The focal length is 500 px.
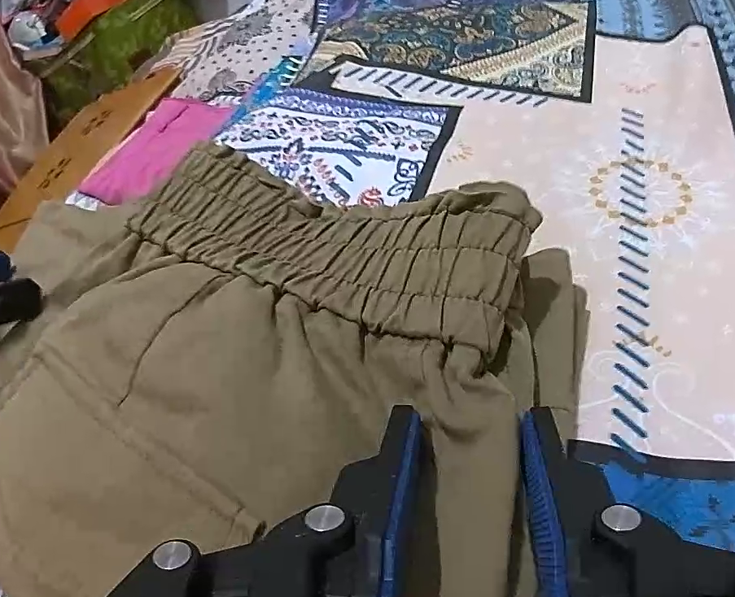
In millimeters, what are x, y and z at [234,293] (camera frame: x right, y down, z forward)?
(-50, -2, 184)

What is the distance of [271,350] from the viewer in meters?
0.162

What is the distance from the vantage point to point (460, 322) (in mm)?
139

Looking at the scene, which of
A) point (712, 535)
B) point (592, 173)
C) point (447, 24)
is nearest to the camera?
point (712, 535)

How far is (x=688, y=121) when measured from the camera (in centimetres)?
23.0

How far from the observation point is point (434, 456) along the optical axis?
123mm

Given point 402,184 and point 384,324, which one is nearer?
point 384,324

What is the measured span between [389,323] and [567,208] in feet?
0.405

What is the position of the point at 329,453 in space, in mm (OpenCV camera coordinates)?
(-12, 44, 139)

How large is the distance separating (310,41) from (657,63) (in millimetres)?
289

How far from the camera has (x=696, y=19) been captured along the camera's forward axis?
0.848 feet

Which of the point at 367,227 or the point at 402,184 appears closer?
the point at 367,227

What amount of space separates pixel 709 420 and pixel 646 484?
3.4 cm

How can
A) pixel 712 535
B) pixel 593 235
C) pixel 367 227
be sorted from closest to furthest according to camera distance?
pixel 712 535 → pixel 367 227 → pixel 593 235

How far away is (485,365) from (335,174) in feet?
0.495

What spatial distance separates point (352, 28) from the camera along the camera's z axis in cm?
34.9

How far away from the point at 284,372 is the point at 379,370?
0.100ft

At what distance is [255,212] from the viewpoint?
0.679ft

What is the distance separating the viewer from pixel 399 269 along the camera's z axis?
162 mm

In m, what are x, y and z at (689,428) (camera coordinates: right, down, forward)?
(0.104, 0.044, 0.137)

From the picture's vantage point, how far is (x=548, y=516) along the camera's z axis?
7.6 cm

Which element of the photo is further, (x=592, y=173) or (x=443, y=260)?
(x=592, y=173)

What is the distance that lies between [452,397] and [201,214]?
0.480 ft
